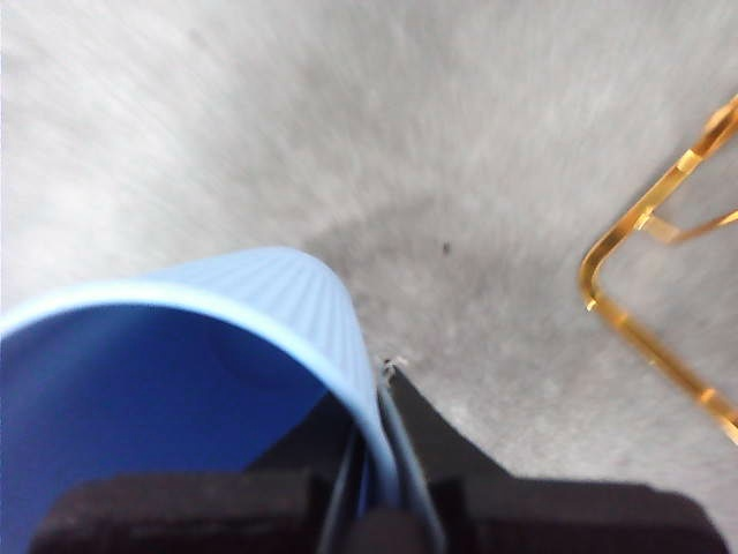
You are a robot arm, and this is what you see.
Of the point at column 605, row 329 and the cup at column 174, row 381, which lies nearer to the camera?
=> It's the cup at column 174, row 381.
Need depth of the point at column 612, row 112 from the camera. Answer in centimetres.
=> Somewhere near 19.4 cm.
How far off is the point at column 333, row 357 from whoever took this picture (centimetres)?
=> Roughly 10.2 cm from the viewpoint.
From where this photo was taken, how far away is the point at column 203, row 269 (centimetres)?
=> 13.6 cm, roughly.
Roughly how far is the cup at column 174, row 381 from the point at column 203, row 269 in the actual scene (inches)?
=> Best guess: 1.9 in.
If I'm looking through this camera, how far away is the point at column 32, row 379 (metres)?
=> Roughly 0.116 m.
